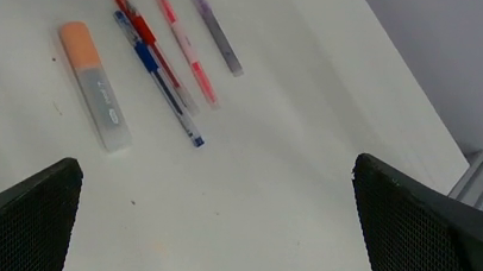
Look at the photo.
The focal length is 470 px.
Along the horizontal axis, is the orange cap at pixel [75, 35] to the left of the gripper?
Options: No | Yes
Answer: Yes
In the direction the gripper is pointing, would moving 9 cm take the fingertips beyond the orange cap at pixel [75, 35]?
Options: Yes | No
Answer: No
